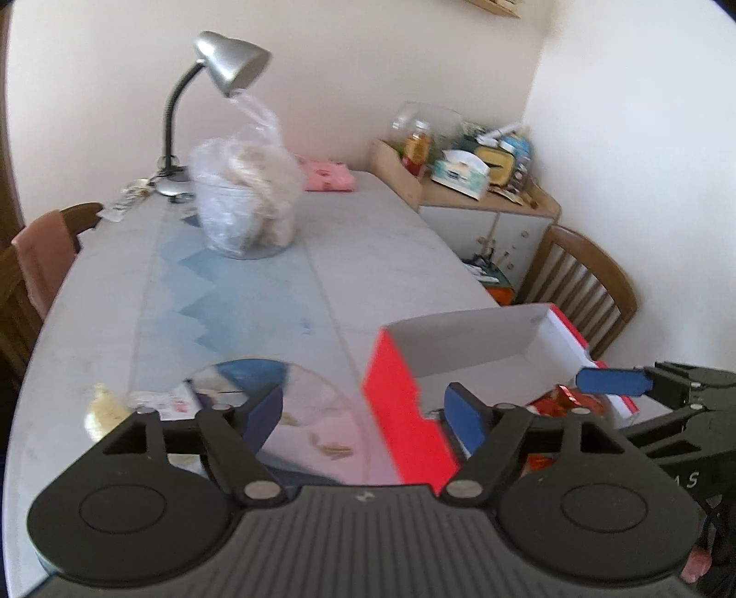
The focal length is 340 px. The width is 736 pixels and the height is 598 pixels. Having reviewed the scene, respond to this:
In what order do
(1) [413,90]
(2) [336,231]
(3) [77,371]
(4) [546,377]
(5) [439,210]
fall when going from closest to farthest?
(3) [77,371] → (4) [546,377] → (2) [336,231] → (5) [439,210] → (1) [413,90]

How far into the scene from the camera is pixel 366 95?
0.932 meters

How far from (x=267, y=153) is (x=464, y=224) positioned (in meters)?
0.607

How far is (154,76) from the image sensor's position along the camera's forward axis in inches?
26.13

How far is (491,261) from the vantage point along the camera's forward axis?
101.9cm

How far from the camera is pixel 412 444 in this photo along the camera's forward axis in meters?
0.306

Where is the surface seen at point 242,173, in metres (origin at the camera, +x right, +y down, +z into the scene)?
(-0.199, -0.218, 0.511)

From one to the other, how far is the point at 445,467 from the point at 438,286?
412 mm

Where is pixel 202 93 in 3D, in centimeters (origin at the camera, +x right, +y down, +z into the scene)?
(-45.9, -60.5, 75.9)

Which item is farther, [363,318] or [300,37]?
[300,37]

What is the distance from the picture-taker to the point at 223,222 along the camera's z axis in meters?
0.528

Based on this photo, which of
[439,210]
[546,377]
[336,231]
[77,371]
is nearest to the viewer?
[77,371]

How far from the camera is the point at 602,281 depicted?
877mm

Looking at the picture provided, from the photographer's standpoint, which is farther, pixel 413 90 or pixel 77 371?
pixel 413 90

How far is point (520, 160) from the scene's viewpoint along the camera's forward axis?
1.048m

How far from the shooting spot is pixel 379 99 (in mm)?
951

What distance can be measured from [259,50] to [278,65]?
0.971 feet

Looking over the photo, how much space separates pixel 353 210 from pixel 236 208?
0.347m

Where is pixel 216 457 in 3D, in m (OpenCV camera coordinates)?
(-0.035, 0.035, 0.070)

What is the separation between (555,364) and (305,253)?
0.466 m

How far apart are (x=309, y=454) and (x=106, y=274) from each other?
0.471 m

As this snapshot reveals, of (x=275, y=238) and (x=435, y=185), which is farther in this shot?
(x=435, y=185)

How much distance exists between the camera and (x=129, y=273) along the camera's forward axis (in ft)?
1.622
